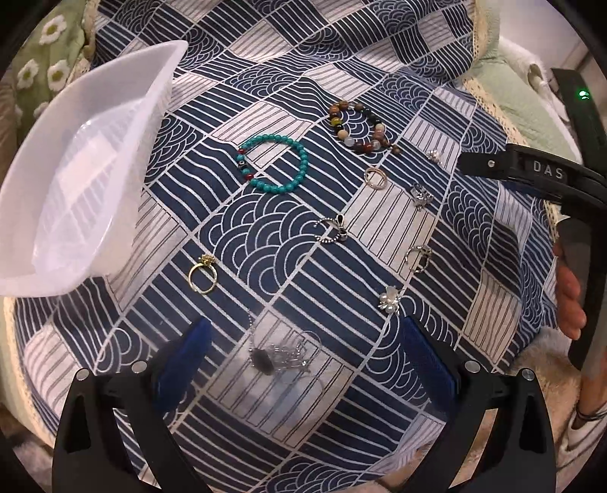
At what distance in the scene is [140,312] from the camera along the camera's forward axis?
0.128m

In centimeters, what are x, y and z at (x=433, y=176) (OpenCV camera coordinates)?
(13.7, -8.0, 20.9)

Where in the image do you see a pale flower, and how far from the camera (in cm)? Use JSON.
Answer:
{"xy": [389, 300], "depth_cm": 14.9}

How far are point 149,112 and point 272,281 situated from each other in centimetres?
14.3

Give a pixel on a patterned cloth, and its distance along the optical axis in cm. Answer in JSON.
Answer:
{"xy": [379, 68], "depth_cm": 27.9}

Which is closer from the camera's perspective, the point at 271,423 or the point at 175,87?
the point at 271,423

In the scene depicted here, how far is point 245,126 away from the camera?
0.631 feet

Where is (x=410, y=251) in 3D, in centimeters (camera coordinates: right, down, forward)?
(8.6, 0.0, 17.4)

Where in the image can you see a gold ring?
(203,275)

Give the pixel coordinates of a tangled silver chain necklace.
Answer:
(283, 355)

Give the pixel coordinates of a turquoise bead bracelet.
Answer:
(275,163)

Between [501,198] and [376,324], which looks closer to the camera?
[376,324]

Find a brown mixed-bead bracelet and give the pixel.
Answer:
(360, 129)

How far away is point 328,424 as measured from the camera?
0.412ft

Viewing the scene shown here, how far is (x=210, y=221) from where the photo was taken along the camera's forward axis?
0.159 metres

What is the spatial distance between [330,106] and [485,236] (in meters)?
0.222

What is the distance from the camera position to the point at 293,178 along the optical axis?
0.181 m

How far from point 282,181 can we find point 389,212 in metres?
0.091

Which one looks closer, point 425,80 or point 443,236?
point 443,236

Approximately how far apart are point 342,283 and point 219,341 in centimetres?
9.1

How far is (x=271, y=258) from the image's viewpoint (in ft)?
0.514

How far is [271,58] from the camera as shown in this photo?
9.99 inches

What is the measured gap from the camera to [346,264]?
0.163 metres
